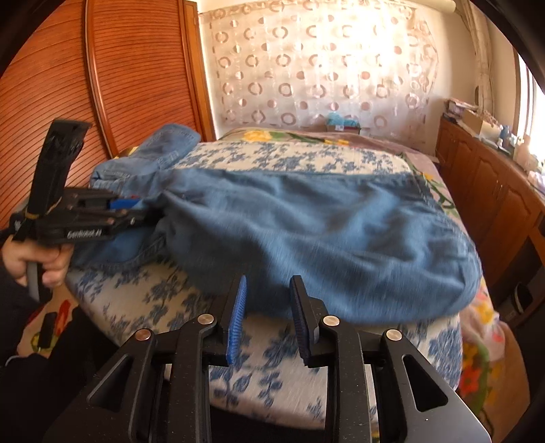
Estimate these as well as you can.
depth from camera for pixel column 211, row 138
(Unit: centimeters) 221.4 cm.
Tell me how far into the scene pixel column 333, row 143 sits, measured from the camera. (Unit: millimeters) 1154 mm.
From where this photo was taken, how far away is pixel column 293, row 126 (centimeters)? 197.8 cm.
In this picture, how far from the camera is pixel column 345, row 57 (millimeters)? 1344 mm.
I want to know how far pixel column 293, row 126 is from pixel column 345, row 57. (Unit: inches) 36.2 in.
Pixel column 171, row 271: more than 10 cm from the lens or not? Yep.
